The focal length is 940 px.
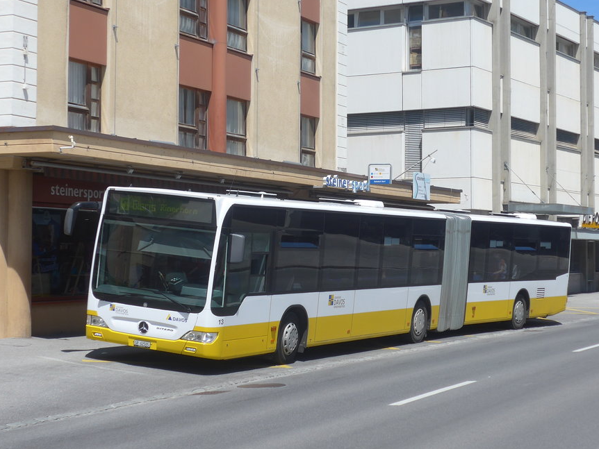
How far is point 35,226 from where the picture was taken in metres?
20.2

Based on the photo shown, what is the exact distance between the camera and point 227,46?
24.9 meters

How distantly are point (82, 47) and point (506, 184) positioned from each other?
26462mm

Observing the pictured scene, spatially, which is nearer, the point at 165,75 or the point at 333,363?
the point at 333,363

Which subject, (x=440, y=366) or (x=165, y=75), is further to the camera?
(x=165, y=75)

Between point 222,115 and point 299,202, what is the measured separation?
7.76 meters

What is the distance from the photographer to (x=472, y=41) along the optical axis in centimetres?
4013

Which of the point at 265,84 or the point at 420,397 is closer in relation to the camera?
the point at 420,397

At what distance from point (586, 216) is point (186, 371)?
3879 centimetres

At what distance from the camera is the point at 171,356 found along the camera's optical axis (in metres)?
18.1

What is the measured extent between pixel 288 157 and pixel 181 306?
42.2ft

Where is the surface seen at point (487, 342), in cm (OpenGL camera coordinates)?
(447, -281, -2218)

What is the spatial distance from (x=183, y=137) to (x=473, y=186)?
783 inches

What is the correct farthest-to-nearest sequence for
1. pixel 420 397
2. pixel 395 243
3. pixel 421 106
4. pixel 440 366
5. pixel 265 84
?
1. pixel 421 106
2. pixel 265 84
3. pixel 395 243
4. pixel 440 366
5. pixel 420 397

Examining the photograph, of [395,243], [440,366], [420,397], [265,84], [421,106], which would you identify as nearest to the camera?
[420,397]

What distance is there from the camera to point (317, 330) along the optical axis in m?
17.9

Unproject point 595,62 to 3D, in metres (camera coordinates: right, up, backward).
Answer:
(17.11, 9.39, -53.37)

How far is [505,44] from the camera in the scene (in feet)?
139

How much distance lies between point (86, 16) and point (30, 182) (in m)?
3.83

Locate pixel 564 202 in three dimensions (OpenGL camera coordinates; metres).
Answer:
(13.68, 1.11, -47.88)

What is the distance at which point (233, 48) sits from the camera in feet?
82.6

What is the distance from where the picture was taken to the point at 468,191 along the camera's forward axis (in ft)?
133

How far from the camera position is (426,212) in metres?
21.9
